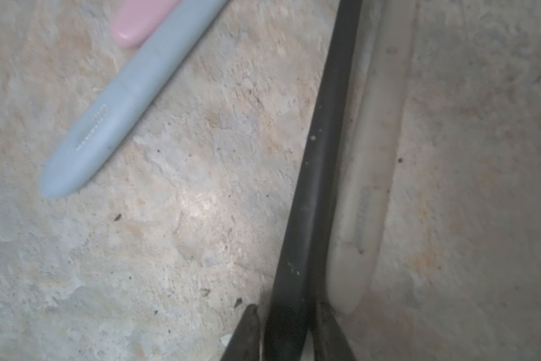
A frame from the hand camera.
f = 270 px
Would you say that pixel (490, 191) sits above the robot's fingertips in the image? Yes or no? Yes.
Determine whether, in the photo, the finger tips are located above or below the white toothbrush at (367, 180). Below.
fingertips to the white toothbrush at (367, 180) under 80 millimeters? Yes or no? Yes.
